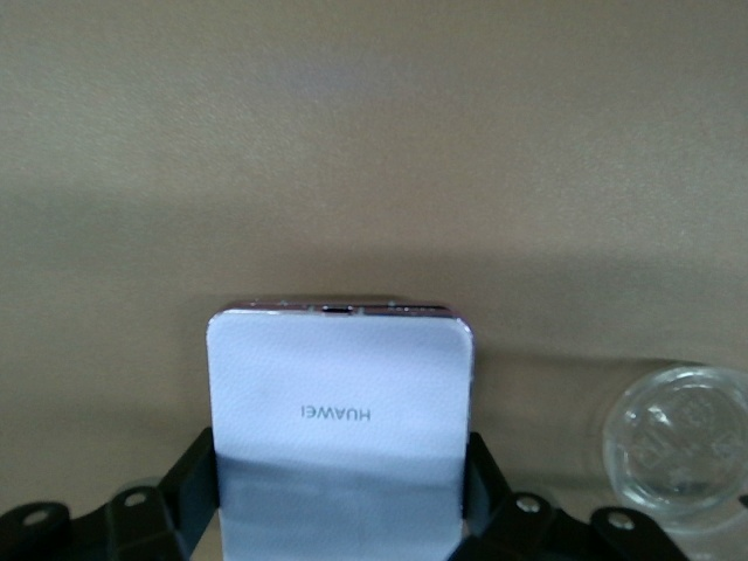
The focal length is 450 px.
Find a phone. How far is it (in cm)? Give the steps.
Location: (341, 400)
Endpoints: (213, 431), (468, 431)
Span in the image = 468 - 213 = 255 px
Physical span: about 7.2 cm
Distance = focal length * physical span / span in the image = 450 * 7.2 / 255 = 12.7 cm
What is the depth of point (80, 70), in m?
0.138
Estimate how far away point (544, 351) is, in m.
0.153
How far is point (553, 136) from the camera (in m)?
0.142
